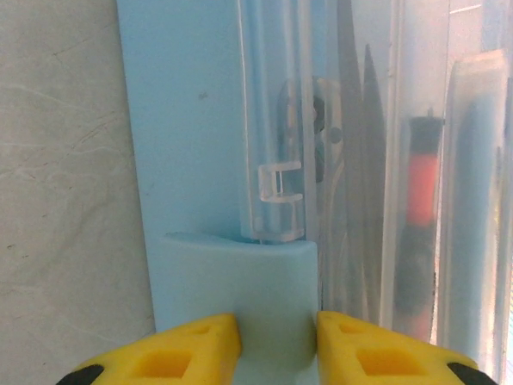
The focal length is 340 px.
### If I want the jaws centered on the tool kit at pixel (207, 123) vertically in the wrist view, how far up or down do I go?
up: 1.9 inches

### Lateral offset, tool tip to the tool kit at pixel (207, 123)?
left: 0.8 inches

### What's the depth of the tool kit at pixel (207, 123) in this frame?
roughly 4.2 inches

